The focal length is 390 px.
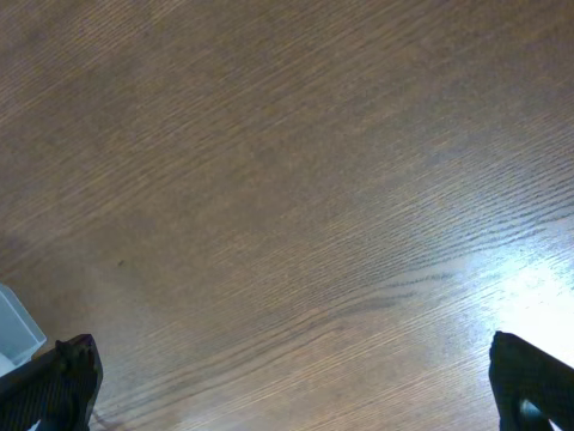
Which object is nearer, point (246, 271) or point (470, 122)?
point (470, 122)

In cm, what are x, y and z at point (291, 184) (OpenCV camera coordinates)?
(0.3, -2.3, 29.5)

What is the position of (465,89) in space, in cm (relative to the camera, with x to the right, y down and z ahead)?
(12.7, -9.0, 27.4)

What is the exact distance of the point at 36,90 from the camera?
292mm

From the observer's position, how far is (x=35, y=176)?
1.002 ft

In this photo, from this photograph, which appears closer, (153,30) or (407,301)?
(153,30)

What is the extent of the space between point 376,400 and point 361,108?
0.240 metres

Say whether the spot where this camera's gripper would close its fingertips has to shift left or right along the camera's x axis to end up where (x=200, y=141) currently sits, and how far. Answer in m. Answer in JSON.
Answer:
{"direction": "left", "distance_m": 0.065}

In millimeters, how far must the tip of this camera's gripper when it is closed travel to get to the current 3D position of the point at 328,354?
243

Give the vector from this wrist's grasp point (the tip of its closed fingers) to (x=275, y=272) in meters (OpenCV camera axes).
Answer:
(-0.009, 0.011, 0.215)

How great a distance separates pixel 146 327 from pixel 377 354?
0.194m

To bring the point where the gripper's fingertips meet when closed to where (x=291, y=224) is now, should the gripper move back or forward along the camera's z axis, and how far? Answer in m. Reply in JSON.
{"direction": "forward", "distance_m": 0.206}

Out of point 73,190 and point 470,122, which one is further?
point 73,190

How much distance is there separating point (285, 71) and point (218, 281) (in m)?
0.170

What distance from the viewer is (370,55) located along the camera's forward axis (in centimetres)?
27.3

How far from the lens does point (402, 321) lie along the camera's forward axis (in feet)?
1.023

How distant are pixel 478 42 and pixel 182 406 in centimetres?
37.3

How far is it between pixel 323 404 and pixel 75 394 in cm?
28.4

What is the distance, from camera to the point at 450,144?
282 millimetres

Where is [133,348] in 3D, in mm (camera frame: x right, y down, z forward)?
(-132, 114, 332)

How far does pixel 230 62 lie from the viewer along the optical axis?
0.917 ft

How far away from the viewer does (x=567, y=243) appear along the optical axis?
0.291 m

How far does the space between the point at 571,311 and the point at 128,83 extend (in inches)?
15.07

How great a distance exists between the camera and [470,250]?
29.7cm

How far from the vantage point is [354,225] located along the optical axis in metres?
0.298
